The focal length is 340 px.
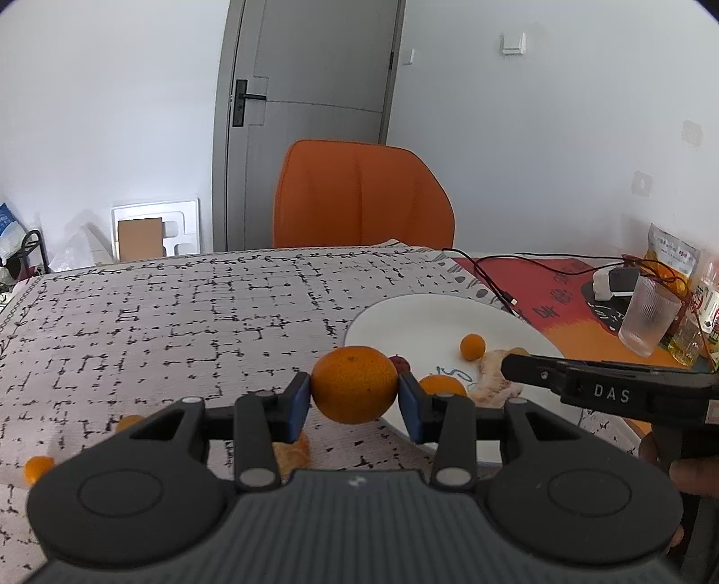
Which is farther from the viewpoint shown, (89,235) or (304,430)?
(89,235)

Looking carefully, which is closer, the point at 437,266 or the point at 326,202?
the point at 437,266

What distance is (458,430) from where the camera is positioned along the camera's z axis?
7.9 cm

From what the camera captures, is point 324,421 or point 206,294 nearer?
point 324,421

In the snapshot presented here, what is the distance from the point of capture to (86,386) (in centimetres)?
19.9

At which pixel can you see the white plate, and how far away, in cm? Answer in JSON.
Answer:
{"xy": [405, 316], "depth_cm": 31.4}

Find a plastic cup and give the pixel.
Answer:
(647, 316)

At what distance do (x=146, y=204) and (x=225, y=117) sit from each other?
55.7cm

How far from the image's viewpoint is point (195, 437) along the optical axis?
7.4 cm

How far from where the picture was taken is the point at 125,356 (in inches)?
9.50

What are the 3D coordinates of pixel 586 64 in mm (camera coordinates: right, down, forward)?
(626, -646, 571)

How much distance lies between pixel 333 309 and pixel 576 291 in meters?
0.474

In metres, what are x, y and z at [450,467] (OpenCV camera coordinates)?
(0.020, 0.036, 0.063)

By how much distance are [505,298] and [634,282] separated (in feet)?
1.029

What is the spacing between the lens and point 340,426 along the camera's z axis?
0.740ft

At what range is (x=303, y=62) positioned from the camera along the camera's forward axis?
1.284m

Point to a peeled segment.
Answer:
(295, 449)

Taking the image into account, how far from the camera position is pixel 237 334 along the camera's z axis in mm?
294

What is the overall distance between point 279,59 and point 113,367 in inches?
61.49

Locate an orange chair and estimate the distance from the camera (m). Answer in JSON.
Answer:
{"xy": [362, 201], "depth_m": 0.790}

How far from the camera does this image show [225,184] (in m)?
1.451
